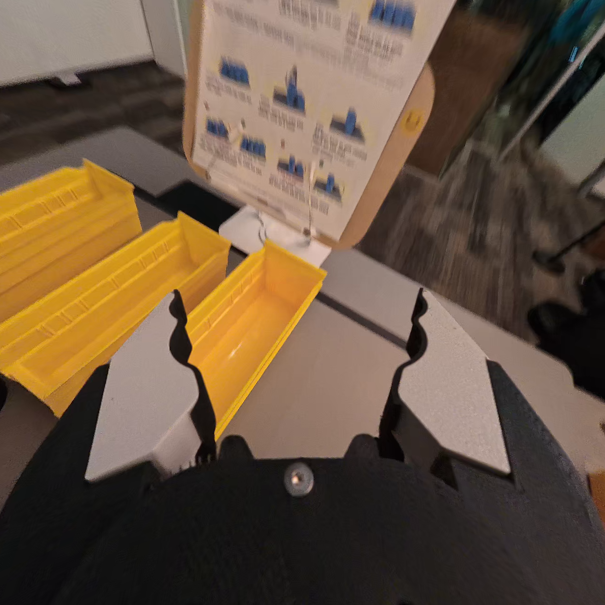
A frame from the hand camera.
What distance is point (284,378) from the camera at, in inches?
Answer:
I'd say 15.8 in.
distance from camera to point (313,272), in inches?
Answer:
14.7 in.
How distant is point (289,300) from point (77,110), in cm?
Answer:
Just about 273.9 cm.
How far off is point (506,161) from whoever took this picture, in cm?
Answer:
Its depth is about 297.9 cm.
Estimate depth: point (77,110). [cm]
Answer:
Estimated at 197.0 cm.
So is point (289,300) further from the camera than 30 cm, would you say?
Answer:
Yep.
